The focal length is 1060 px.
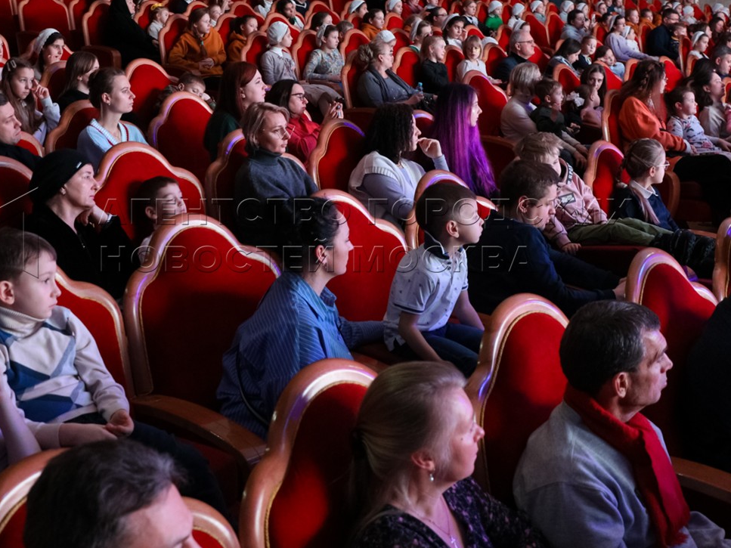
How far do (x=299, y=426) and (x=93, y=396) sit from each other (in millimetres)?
691

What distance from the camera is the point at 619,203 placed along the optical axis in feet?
12.9

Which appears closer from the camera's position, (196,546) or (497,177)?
(196,546)

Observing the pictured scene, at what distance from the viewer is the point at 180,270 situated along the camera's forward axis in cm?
231

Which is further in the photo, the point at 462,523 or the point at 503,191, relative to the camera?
the point at 503,191

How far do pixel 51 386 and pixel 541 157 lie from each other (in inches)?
77.9

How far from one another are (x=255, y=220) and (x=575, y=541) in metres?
1.69

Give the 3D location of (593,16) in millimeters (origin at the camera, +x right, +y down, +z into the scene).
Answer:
(2131, -2432, 10181)

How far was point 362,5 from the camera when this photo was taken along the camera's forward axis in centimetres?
858

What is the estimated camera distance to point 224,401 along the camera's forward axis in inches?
87.7

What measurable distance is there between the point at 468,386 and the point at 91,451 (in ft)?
2.97

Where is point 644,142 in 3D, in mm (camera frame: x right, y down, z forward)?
(983, -469, 3867)

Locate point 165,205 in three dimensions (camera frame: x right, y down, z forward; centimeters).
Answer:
(-54, -19, 285)

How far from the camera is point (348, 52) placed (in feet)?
22.0

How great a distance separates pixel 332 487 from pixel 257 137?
6.51ft

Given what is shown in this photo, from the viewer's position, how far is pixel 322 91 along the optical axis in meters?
5.60

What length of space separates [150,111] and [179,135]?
0.54m

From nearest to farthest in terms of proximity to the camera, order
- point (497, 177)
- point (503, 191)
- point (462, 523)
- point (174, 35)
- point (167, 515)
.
point (167, 515) < point (462, 523) < point (503, 191) < point (497, 177) < point (174, 35)

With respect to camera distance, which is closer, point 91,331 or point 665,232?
point 91,331

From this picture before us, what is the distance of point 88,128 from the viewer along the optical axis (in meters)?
3.49

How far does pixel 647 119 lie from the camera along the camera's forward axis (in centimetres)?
499

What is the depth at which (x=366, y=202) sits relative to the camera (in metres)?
3.58

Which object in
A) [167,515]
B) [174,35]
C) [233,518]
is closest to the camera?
[167,515]
